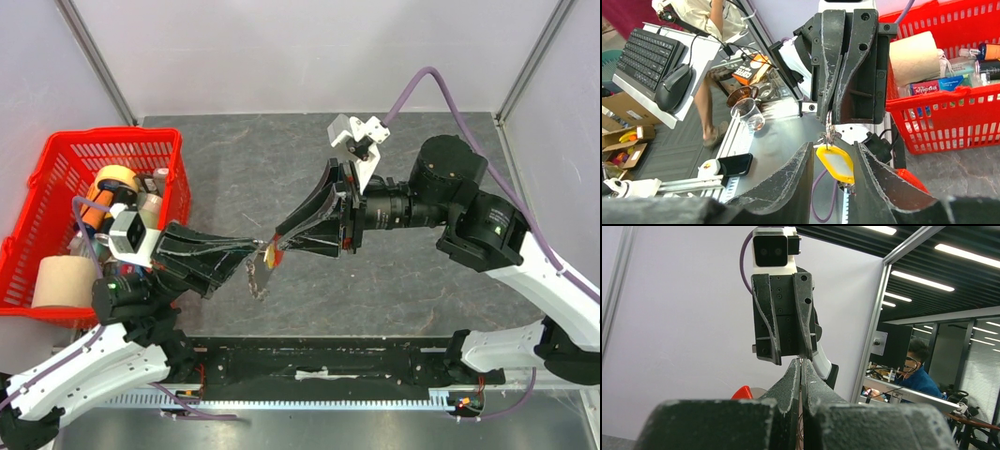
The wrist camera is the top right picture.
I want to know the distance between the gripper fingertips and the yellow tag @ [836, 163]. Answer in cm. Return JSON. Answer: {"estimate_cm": 1.5}
